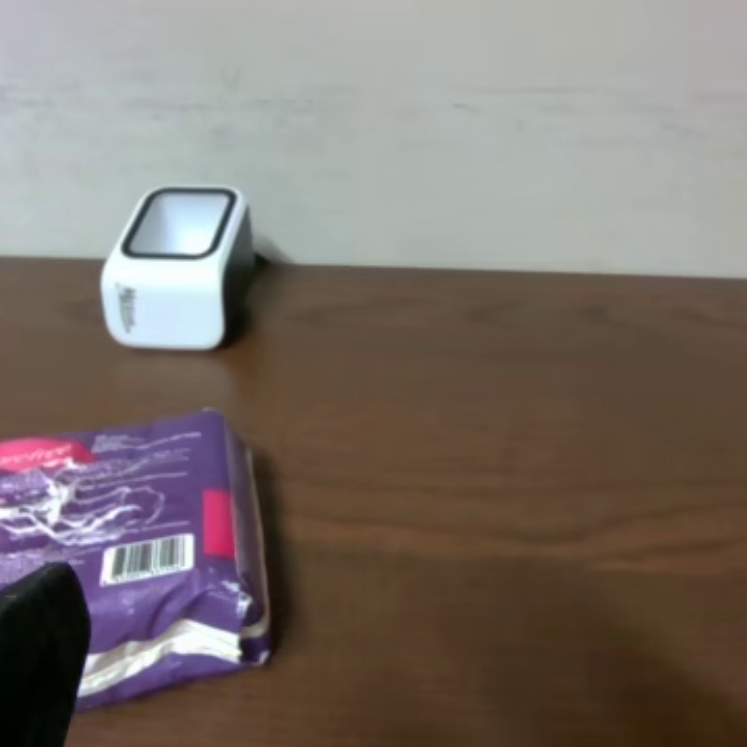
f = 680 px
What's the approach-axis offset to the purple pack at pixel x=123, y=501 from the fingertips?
Around 0.149 m

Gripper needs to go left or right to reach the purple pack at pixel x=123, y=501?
Left

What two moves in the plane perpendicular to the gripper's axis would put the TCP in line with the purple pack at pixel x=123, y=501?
Left by 0.116 m; down by 0.087 m

